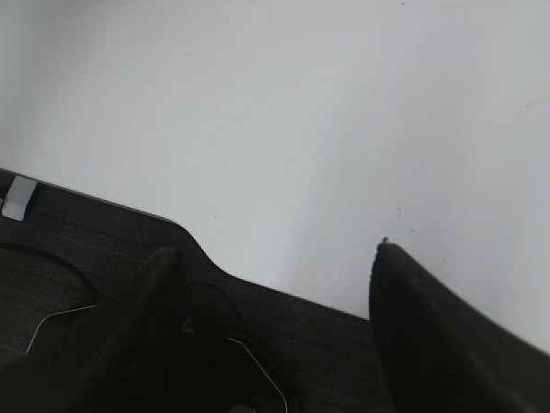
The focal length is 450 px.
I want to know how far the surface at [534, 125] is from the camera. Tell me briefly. The surface at [534, 125] sits about 306 mm away.
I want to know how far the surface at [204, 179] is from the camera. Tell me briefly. The surface at [204, 179] sits about 327 mm away.
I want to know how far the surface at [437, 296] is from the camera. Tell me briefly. The surface at [437, 296] sits about 93 mm away.
